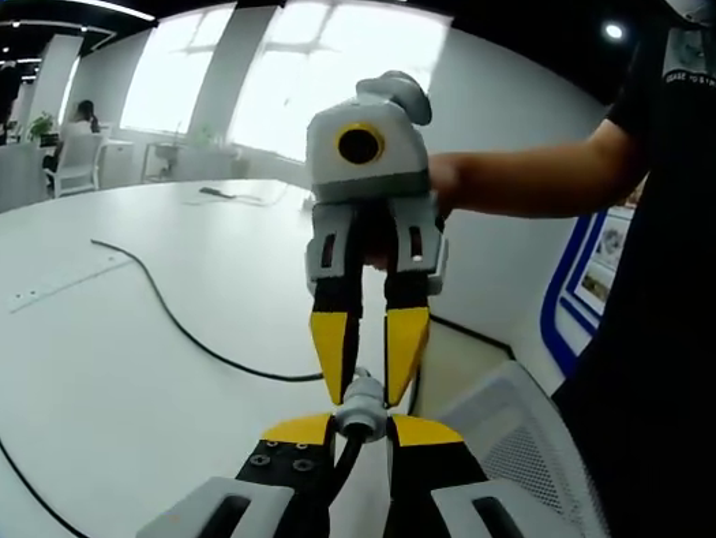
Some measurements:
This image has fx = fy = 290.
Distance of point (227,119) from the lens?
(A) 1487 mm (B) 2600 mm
B

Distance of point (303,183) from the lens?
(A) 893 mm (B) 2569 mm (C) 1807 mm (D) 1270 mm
B

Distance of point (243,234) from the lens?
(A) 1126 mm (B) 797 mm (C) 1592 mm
B

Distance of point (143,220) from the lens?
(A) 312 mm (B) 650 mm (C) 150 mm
B

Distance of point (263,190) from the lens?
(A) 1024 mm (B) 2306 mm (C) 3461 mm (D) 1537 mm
D

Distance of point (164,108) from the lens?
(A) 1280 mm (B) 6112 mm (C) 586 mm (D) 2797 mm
D

